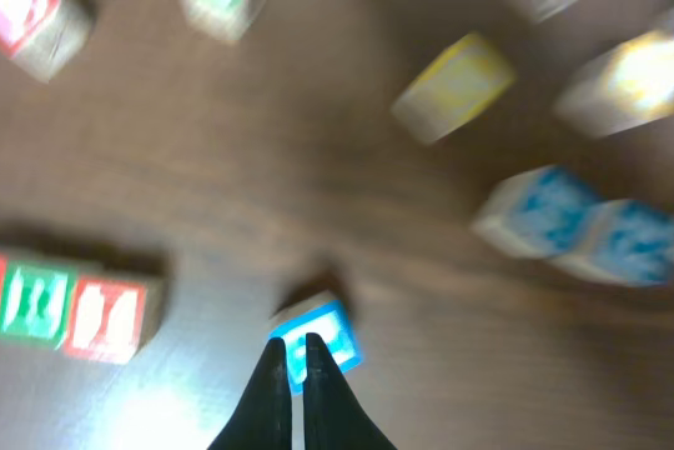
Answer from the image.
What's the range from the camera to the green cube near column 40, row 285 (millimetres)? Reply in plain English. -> The green cube near column 40, row 285 appears at a camera distance of 171 mm.
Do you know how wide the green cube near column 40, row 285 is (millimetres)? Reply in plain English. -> The width across the green cube near column 40, row 285 works out to 29 mm.
